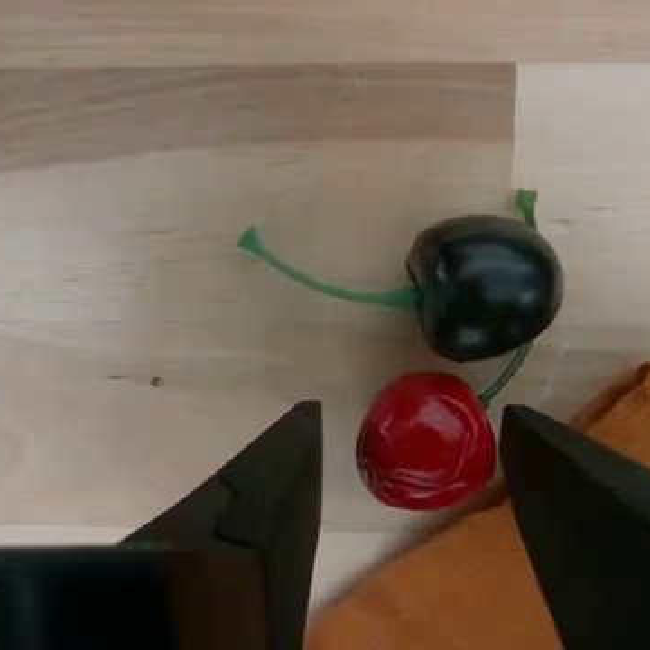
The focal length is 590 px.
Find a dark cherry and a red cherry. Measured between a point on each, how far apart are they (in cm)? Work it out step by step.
Dark cherry: at (486, 286), depth: about 9.3 cm
Red cherry: at (427, 439), depth: about 10.0 cm
Difference across the image: about 2.7 cm
Depth difference = 10.0 - 9.3 = 0.7 cm
Distance = sqrt(difference across the image^2 + depth difference^2) = sqrt(2.7^2 + 0.7^2) = 2.8 cm
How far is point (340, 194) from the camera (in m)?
0.11
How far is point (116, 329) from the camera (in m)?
0.12
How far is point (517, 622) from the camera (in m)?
0.12
